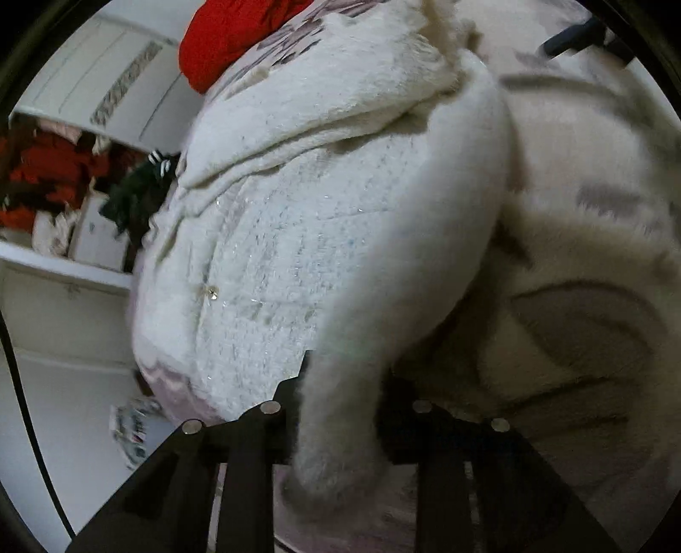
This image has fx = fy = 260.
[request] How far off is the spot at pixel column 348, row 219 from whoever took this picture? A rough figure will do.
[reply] 135 mm
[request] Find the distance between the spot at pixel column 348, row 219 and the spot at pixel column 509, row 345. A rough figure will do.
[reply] 99 mm
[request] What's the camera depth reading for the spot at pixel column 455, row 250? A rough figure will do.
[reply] 86 mm
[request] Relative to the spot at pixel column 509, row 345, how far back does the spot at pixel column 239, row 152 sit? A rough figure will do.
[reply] 116 mm
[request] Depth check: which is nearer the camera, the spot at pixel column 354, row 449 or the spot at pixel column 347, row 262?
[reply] the spot at pixel column 354, row 449
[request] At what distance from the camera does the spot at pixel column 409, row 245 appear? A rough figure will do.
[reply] 89 mm
